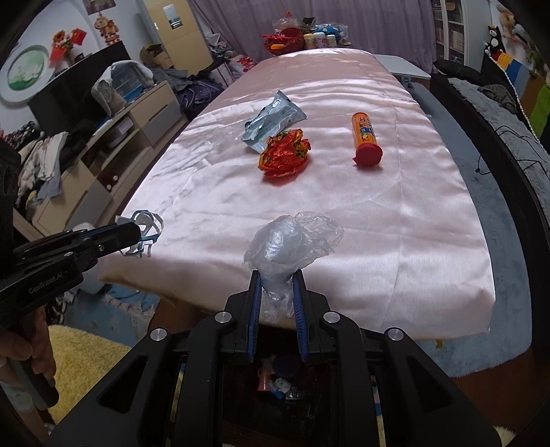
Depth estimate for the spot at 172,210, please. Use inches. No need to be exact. The depth is 11 inches.
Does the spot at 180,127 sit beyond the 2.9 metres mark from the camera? no
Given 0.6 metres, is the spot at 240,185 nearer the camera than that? yes
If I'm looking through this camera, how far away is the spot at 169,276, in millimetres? Roughly 210 millimetres.
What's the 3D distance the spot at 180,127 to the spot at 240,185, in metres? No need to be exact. That's roughly 1.74 metres.
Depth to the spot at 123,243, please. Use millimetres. It's 131 millimetres away.
